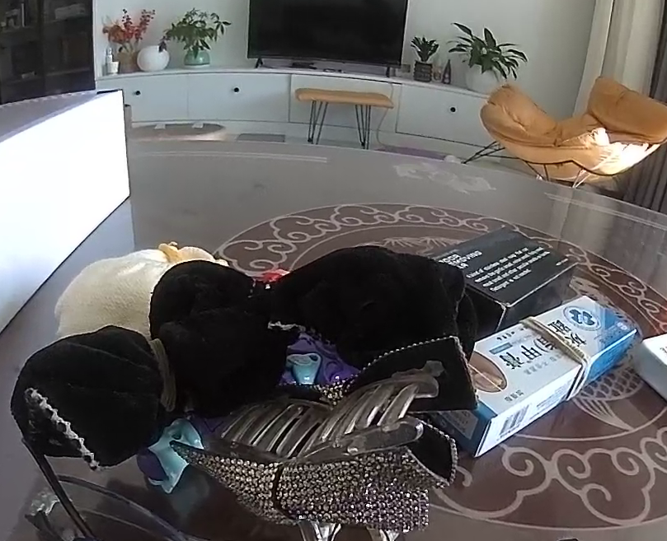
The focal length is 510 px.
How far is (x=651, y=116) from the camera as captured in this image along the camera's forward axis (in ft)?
6.312

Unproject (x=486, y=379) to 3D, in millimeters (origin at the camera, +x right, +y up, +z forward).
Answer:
(64, -43, 201)

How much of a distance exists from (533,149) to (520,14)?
50.19 inches

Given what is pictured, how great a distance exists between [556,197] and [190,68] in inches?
106.39

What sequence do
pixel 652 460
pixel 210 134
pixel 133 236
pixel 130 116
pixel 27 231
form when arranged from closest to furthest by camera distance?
pixel 652 460, pixel 27 231, pixel 133 236, pixel 210 134, pixel 130 116

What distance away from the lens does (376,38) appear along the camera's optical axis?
2.722 metres

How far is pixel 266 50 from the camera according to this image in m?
2.794

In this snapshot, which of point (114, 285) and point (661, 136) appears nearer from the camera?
point (114, 285)

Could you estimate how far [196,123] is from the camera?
2858mm

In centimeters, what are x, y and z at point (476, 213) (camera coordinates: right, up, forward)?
(13.0, 5.6, 45.7)

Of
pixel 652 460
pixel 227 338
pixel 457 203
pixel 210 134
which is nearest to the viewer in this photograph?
pixel 227 338

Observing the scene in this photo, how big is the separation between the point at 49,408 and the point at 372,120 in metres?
2.840

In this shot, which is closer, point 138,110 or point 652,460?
point 652,460

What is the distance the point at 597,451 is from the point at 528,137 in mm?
1974

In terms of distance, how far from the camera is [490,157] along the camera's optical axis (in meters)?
2.345

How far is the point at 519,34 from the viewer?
8.588ft

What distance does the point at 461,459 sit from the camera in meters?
0.190

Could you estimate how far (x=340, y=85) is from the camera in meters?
2.721

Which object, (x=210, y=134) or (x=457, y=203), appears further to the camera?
(x=210, y=134)

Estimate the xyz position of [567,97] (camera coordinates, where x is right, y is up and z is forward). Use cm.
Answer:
(137.4, 111.8, 272.9)

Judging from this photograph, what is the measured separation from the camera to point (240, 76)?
2.728 meters

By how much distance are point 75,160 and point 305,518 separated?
30.6cm

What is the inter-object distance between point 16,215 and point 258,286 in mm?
176
